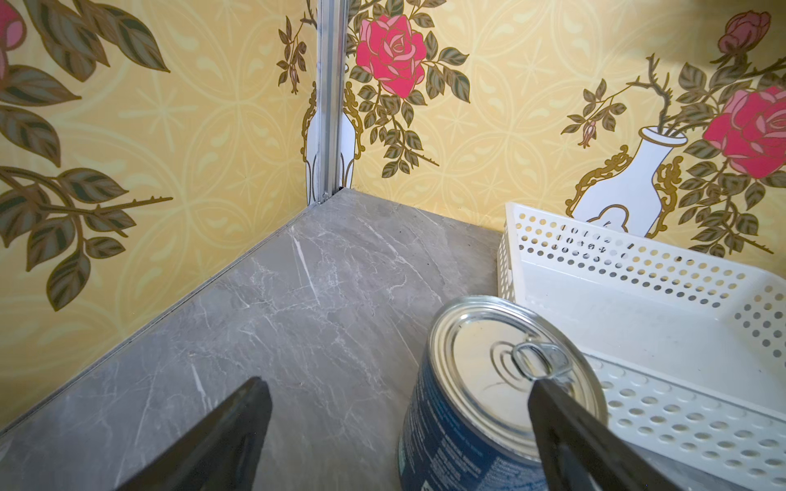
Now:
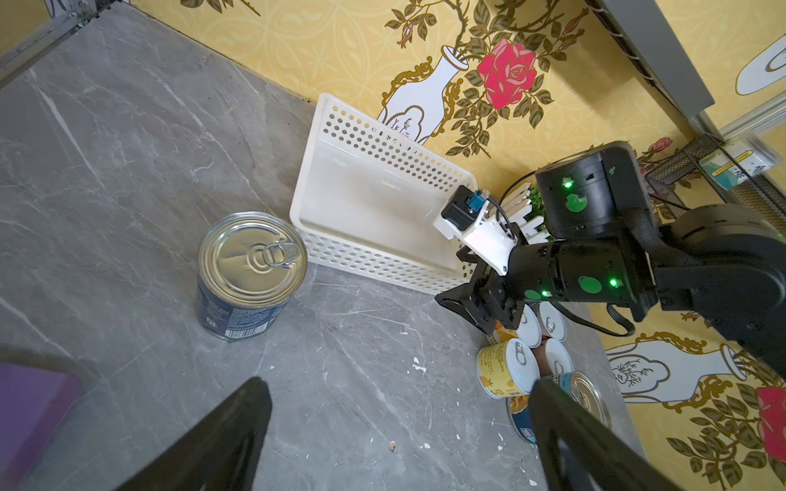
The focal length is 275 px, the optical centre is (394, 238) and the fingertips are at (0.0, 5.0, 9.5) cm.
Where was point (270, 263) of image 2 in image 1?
[531, 375]
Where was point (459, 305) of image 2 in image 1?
out of view
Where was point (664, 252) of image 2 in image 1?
out of view
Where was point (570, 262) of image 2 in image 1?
out of view
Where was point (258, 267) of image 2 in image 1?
[513, 381]
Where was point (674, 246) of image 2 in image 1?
out of view
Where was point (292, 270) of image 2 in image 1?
[573, 392]
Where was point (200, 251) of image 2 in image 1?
[431, 346]
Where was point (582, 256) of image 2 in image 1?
out of view
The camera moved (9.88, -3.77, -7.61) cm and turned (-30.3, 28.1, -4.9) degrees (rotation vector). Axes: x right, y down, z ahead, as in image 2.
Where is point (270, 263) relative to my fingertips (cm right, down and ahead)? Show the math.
Match in image 1: (531, 375)
Lens distortion: small
Without the rotation = (531, 375) rotated by (30.3, -28.1, 4.9) degrees = (374, 216)
Parallax in x = 374 − 270 = 104 px
Pixels from centre = 374 − 394 = -20 px
Depth = (focal length × move right − pixels from centre × move ahead) ÷ parallax = (275 × 9.88 − (-20) × (-7.61)) ÷ 104 = (2717 − 152.2) ÷ 104 = 2564.8 ÷ 104 = 24.7 cm
Right of the camera ≈ -11.2 cm
Down from the camera ≈ 2.1 cm
Offset = (right, down, depth) − fingertips = (-11.2, 2.1, 24.7) − (0.0, 5.0, 9.5) = (-11.2, -2.9, 15.2) cm
Would closing now pinch that exact spot? no
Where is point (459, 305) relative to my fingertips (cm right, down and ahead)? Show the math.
Match in image 1: out of view, so can't triangulate
Depth ≈ 33.4 cm
Right of the camera ≈ 7.9 cm
Down from the camera ≈ 7.7 cm
Offset = (right, down, depth) − fingertips = (7.9, 7.7, 33.4) − (0.0, 5.0, 9.5) = (7.9, 2.7, 23.9) cm
Would closing now pinch that exact spot? no
